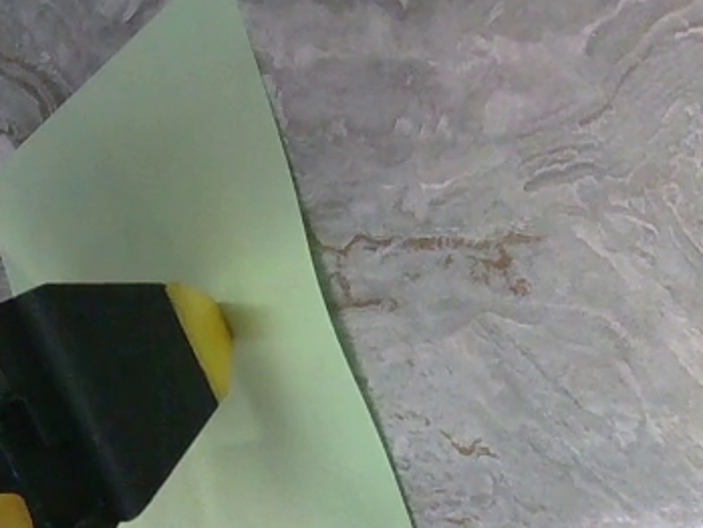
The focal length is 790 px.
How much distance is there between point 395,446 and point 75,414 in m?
0.08

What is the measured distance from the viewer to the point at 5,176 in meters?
0.34

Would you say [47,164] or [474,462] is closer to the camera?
[474,462]

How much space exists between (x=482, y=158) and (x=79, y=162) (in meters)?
0.18

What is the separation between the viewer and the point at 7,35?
0.31m

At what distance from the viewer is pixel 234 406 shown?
25.7 cm

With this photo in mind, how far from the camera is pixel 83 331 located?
0.636 ft

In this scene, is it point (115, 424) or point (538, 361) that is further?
point (115, 424)

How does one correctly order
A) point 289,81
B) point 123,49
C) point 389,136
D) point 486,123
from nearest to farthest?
point 486,123 < point 389,136 < point 289,81 < point 123,49

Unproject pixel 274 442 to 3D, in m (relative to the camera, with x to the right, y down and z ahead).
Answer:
(-0.023, 0.054, 0.246)

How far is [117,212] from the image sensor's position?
281mm

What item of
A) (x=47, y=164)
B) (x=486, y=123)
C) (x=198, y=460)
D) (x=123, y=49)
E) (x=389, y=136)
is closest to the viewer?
(x=486, y=123)

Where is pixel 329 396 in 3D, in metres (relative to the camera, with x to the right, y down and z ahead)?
(-0.006, 0.037, 0.224)

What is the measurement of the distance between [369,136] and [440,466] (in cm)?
8.5

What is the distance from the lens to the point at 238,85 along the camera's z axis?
0.22 metres

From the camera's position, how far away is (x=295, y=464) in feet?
0.79

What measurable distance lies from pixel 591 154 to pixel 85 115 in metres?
0.20

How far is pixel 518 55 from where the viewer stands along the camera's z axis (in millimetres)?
159

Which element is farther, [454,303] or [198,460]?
[198,460]

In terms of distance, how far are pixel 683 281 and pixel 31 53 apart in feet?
0.83

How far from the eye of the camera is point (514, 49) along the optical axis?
0.523ft

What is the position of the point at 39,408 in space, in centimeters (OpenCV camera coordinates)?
(-7.2, 3.3, 18.9)

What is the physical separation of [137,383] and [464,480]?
0.276 feet
